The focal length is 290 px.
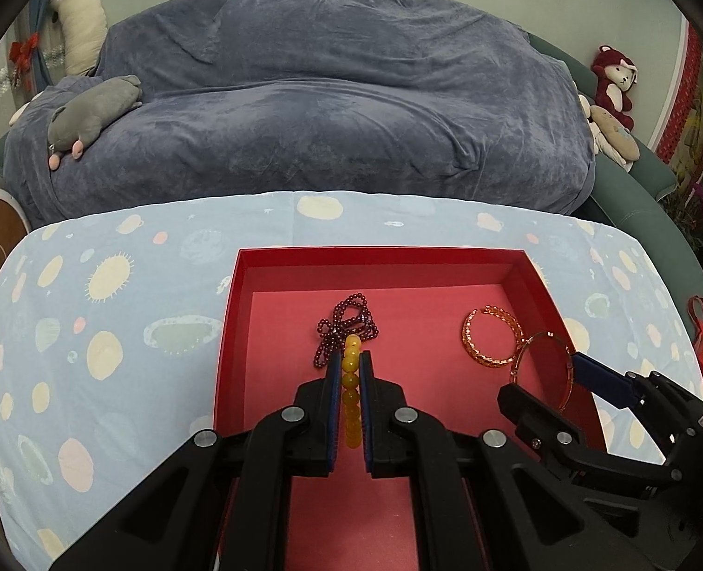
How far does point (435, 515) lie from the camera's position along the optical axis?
0.040 metres

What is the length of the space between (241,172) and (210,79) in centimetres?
58.0

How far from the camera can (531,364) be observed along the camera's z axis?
205 mm

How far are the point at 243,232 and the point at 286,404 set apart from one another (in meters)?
0.177

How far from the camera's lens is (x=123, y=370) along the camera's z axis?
0.168m

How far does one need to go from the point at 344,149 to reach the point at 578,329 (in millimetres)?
626

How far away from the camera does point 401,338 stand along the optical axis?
215mm

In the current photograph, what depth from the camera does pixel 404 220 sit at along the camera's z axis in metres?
0.305

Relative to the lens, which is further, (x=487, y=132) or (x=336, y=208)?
(x=487, y=132)

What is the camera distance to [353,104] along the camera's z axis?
659mm

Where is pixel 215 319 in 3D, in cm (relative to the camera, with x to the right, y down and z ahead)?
(-10.8, 2.7, 20.9)

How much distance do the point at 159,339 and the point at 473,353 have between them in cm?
25.2

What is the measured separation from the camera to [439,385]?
0.192 m

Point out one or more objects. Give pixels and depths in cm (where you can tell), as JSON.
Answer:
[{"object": "thin gold bangle", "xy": [546, 368]}, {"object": "blue-grey cover", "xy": [325, 113], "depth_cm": 62.9}, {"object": "red open box", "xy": [233, 308], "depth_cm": 16.9}, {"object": "yellow bead bracelet", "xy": [351, 391]}, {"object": "dark purple bead string", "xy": [346, 326]}, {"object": "gold chain-link cuff", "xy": [493, 340]}]

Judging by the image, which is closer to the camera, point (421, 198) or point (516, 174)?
point (421, 198)

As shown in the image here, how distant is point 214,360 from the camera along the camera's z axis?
0.618ft

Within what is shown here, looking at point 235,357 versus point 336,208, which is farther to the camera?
point 336,208

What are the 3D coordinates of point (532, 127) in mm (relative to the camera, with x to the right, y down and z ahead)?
(641, -560, 749)
